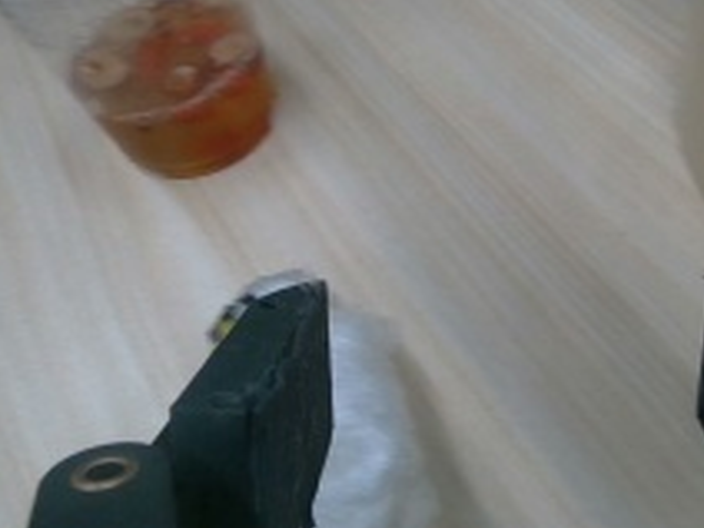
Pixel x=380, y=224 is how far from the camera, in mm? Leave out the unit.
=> 196
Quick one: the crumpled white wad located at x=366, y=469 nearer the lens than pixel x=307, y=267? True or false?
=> true
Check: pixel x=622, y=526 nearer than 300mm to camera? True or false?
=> true
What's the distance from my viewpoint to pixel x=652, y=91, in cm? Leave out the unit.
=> 20.4
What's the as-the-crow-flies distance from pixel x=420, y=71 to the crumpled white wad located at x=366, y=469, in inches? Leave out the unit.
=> 5.1
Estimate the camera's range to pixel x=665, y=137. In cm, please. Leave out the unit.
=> 19.4
